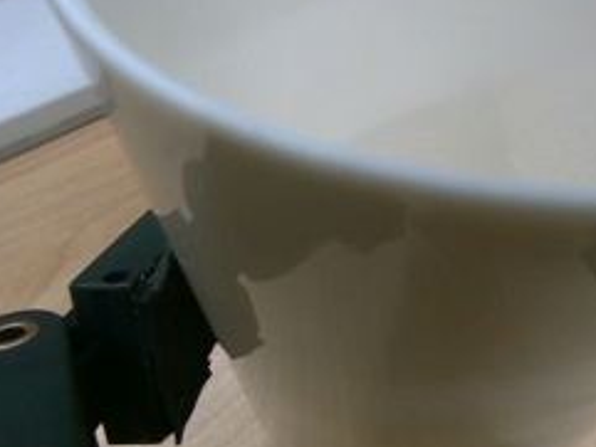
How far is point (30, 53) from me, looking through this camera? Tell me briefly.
Approximately 21.1 cm.

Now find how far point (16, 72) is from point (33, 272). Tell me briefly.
Close to 7.9 cm.

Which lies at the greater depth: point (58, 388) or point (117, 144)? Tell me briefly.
That would be point (117, 144).

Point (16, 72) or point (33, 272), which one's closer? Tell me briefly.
Looks like point (33, 272).

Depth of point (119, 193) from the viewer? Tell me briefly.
I'd say 18.5 cm.

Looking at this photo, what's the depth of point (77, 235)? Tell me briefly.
Roughly 17.5 cm from the viewpoint.

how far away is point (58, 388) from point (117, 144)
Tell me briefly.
Close to 14.7 cm.

